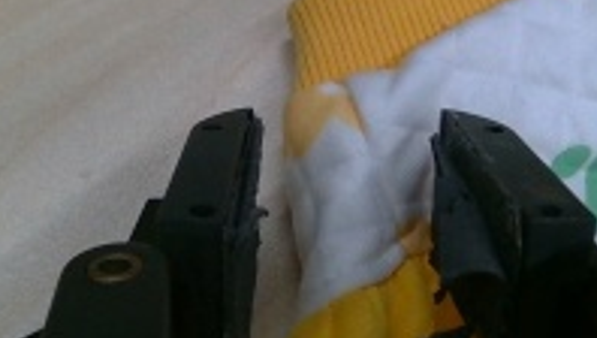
Query: What distance is the spot at pixel (43, 67) from the camera at, in millimeters? Digits only.
Result: 130
Query: Let me know the depth of the spot at pixel (435, 215). Measure in millimeters. Digits only.
Result: 92
Query: The spot at pixel (25, 34) to the spot at pixel (435, 215), how far, in millimeters? Digits only.
Result: 92
